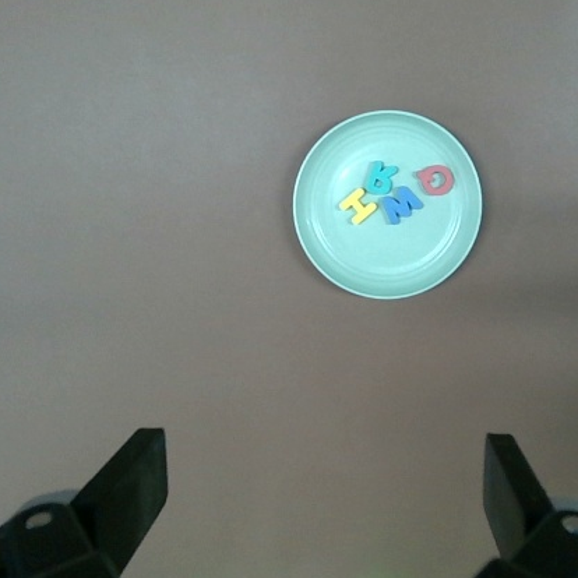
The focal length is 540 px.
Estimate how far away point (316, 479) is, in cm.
65.8
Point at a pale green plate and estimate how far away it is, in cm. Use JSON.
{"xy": [328, 243], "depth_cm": 59.6}
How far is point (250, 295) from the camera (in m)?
0.616
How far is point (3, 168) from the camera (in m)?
0.591
